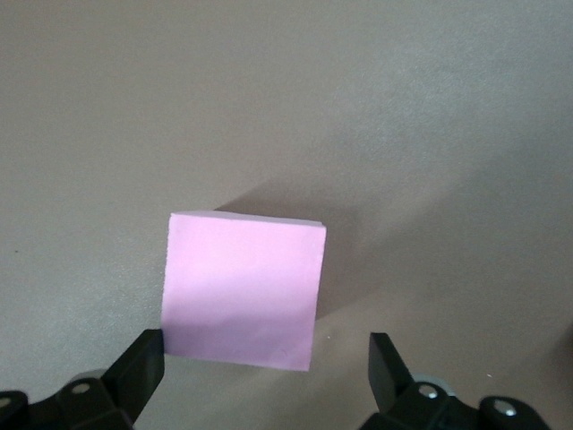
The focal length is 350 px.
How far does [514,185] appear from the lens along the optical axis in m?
0.194

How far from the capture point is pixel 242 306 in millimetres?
140

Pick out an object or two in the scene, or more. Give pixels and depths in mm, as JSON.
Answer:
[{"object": "block", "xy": [243, 291], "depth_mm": 140}]

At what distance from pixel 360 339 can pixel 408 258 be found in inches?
2.13

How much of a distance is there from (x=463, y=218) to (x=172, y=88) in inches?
7.15

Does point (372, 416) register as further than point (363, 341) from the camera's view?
No

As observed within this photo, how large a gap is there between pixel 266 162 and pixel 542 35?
16.9cm

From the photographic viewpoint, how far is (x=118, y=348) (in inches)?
7.96

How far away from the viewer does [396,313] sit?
7.75 inches

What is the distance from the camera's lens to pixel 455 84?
19.4cm

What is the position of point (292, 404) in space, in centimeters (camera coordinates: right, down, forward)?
(0.2, 10.7, 19.9)

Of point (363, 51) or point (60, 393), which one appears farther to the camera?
point (363, 51)

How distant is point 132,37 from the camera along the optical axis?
19.9cm

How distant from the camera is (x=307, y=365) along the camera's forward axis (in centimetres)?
13.9

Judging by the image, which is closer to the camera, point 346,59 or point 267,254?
point 267,254

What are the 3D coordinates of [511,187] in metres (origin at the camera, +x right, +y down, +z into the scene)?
(0.125, -0.018, 0.194)

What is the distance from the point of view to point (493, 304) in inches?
7.68

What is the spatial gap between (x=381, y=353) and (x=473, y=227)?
0.342 ft
